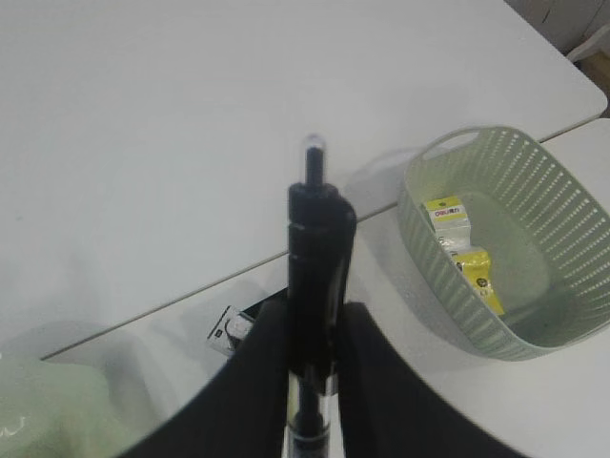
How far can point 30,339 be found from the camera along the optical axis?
1.451 feet

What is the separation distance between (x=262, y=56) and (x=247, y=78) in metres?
0.049

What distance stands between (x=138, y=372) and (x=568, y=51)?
1.888m

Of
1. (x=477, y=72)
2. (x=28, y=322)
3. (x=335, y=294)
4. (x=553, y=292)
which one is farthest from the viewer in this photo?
(x=477, y=72)

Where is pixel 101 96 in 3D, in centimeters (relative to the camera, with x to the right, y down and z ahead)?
(-26.2, -14.9, 60.8)

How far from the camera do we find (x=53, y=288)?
0.469 meters

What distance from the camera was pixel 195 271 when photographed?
0.485m

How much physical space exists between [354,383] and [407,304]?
15.70 inches

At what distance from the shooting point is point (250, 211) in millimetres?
526

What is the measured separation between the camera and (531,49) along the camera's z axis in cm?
68.5

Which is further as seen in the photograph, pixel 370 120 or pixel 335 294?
pixel 370 120

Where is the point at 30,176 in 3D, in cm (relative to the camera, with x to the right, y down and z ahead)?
(-31.2, -4.1, 53.8)

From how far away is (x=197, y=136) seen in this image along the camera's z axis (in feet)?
1.902

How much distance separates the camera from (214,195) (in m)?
0.536

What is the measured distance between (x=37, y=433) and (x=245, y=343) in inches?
15.76

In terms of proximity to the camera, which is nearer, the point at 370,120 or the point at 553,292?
the point at 553,292

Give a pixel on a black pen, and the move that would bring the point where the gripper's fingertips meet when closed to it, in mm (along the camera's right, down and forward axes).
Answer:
(315, 239), offset (0, -26, -18)

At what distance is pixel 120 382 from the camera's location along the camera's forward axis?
425 millimetres

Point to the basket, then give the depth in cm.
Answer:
(553, 191), 47.4 cm
